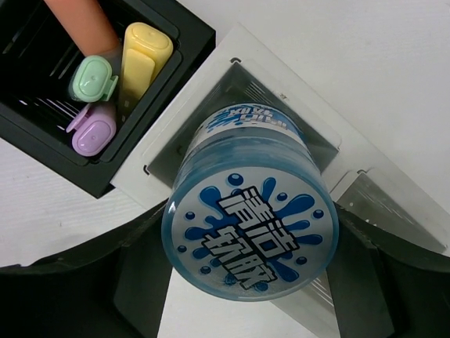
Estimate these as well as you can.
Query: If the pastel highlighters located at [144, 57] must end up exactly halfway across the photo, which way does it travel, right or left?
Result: right
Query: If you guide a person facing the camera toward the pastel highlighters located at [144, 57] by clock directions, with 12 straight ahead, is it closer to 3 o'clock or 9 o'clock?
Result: 3 o'clock
